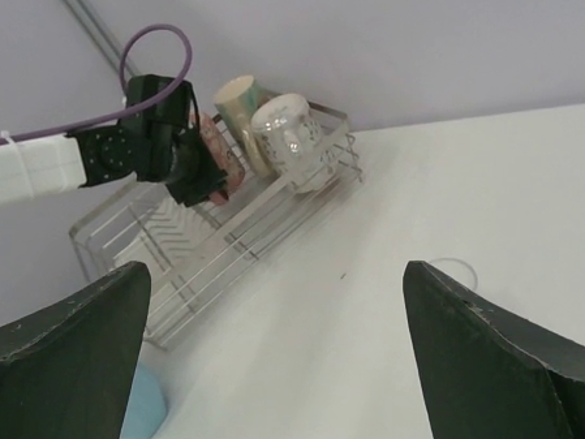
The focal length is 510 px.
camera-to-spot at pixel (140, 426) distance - 559 mm.
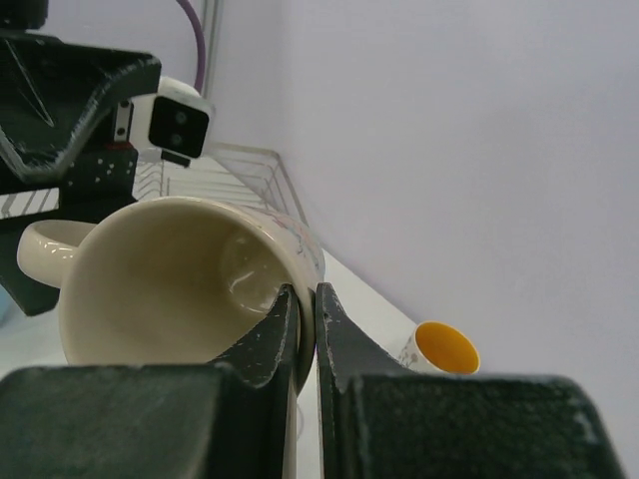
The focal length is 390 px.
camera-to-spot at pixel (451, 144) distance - 568 mm.
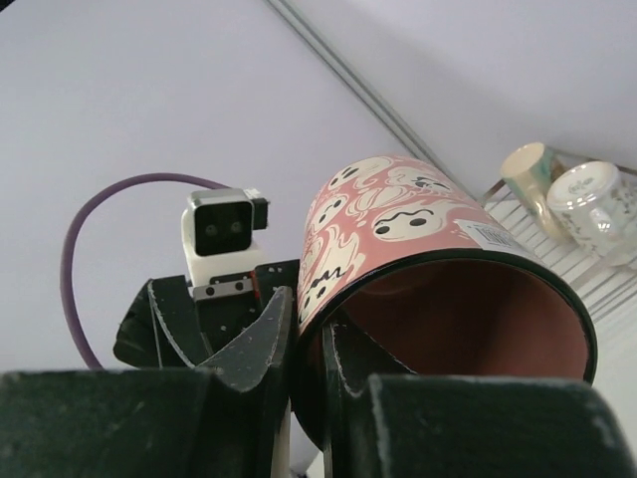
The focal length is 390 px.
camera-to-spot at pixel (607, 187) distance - 474 mm.
